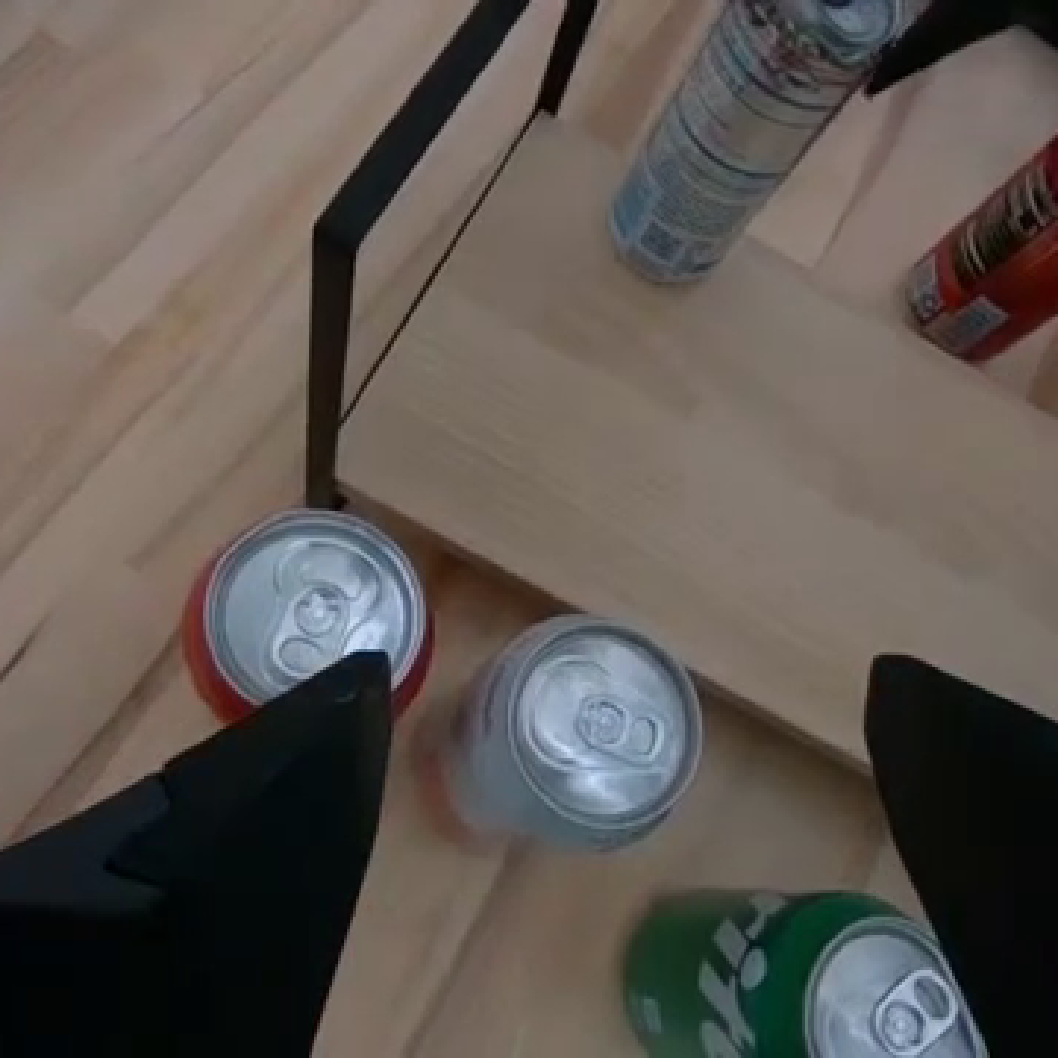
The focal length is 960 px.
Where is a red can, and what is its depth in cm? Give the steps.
Position in the image: (304, 592)
Edge pixels: (183, 620), (426, 611)
Span in the image = √((426 − 183)² + (620 − 611)²) = 243 px
Physical span ≈ 6.1 cm
Distance from the camera = focal length × physical span / span in the image = 960 × 6.1 / 243 = 24.1 cm
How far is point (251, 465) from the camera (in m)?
0.373
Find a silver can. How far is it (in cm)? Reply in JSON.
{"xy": [789, 54], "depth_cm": 29.0}
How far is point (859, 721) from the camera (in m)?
0.365
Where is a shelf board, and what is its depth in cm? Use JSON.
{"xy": [703, 454], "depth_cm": 38.2}
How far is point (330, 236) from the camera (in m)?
0.212
